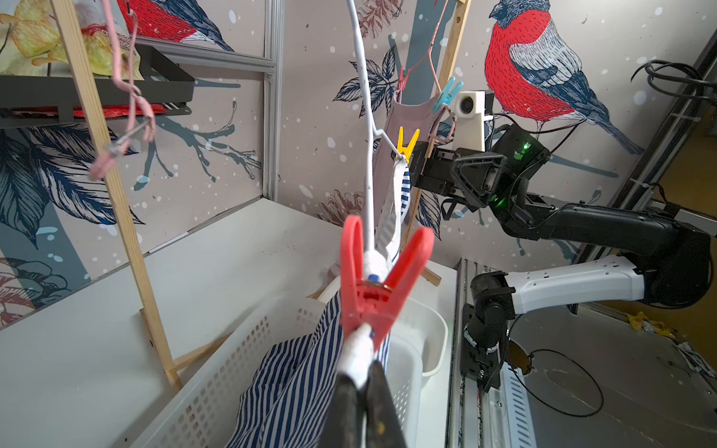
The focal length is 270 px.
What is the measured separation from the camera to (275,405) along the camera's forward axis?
1.087 ft

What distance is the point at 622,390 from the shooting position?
1.817 feet

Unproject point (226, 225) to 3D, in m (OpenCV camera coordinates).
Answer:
(-0.393, 0.004, 0.801)

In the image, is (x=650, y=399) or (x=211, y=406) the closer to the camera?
(x=211, y=406)

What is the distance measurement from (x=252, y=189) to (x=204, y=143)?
25.9cm

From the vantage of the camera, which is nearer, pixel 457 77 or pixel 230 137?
pixel 457 77

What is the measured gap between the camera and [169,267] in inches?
24.25

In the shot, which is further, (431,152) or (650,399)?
(650,399)

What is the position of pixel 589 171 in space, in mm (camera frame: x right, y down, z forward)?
(572, -124, 685)

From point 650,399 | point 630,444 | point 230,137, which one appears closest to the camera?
point 630,444

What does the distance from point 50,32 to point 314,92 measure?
0.59m

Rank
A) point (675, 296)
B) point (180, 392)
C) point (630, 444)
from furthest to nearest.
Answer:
point (630, 444) → point (675, 296) → point (180, 392)

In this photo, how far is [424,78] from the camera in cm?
73.3

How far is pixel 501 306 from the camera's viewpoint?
0.49 metres

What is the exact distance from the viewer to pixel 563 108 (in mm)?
656

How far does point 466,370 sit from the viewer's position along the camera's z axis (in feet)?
1.71

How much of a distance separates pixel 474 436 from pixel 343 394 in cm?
48.1

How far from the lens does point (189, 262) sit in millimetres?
640

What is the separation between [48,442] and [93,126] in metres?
0.37

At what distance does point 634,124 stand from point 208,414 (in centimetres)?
96.2

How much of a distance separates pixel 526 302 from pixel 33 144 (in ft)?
2.90

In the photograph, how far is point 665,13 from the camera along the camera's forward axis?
547 millimetres

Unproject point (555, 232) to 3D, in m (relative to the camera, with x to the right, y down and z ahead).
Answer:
(0.307, 0.012, 0.431)
